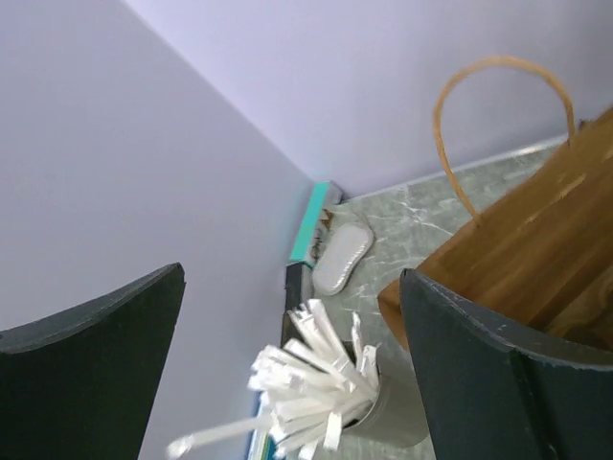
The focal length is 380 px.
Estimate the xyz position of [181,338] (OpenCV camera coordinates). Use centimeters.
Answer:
(-18.6, 16.0, 56.2)

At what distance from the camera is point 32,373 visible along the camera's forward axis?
0.224 feet

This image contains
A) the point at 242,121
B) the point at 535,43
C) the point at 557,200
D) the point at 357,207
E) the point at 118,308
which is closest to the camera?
the point at 118,308

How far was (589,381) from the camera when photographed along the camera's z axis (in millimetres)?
50

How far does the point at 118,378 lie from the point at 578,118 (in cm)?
70.9

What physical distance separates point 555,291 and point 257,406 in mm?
499

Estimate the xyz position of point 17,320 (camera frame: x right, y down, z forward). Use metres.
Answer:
(-0.317, 0.097, 0.408)

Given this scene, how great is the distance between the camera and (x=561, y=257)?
35.9 cm

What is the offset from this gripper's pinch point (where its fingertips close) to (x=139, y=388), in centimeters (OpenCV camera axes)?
(-4.4, 2.9, -3.8)

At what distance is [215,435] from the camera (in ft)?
1.180

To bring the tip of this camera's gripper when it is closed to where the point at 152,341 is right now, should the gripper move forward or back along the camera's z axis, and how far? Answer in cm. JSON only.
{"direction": "back", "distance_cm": 2.9}

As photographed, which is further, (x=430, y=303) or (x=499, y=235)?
(x=499, y=235)

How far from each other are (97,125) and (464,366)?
0.553 m

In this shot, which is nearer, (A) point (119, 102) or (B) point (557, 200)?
(B) point (557, 200)

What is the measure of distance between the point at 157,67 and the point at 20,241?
0.324 meters

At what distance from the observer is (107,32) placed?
1.728ft

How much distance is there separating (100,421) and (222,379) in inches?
22.01

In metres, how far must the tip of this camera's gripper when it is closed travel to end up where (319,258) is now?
0.615

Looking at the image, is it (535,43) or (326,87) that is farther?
(326,87)

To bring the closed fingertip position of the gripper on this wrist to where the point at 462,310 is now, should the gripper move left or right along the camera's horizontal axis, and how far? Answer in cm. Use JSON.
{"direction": "right", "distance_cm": 4.7}

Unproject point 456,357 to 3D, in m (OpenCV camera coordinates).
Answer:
(0.038, 0.031, 0.094)

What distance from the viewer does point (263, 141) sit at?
29.05 inches

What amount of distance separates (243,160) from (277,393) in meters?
0.431

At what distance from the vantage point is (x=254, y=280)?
0.694 m

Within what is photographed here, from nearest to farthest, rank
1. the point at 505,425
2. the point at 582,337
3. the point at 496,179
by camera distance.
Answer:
1. the point at 505,425
2. the point at 582,337
3. the point at 496,179

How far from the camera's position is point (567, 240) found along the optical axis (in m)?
0.337

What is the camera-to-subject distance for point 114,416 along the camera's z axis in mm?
98
